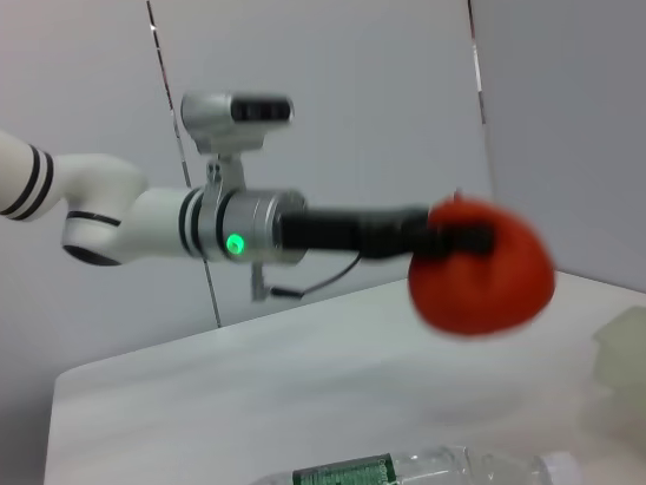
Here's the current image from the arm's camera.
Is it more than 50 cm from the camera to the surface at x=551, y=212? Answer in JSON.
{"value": true}

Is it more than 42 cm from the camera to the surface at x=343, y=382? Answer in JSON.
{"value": true}

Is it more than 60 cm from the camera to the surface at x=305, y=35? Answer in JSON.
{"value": true}

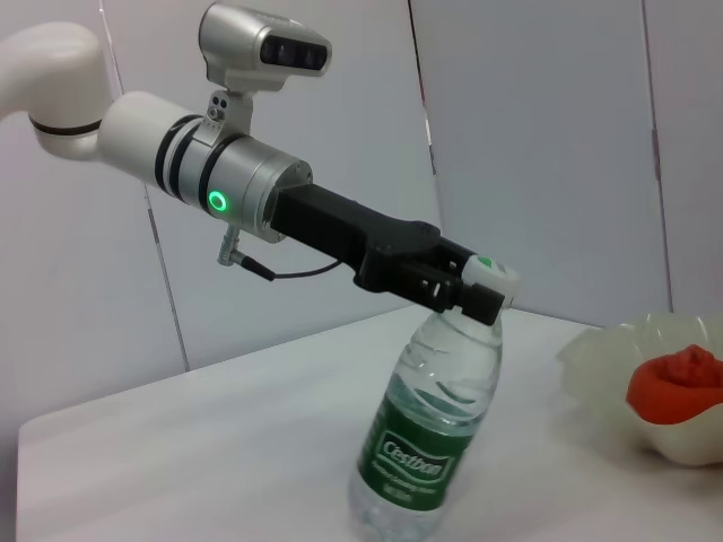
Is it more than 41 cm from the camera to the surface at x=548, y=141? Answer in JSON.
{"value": true}

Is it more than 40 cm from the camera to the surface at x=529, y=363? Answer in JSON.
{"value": true}

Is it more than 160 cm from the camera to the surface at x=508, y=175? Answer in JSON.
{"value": false}

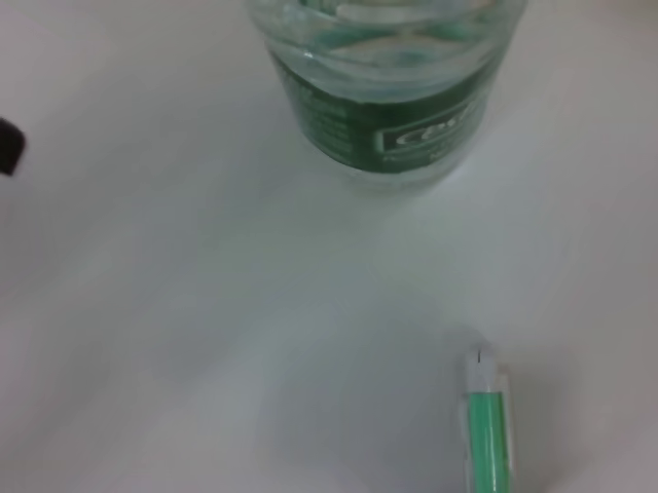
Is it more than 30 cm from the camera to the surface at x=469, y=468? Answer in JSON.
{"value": false}

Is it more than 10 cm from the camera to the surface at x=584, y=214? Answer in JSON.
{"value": true}

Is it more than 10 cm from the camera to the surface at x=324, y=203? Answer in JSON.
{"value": true}

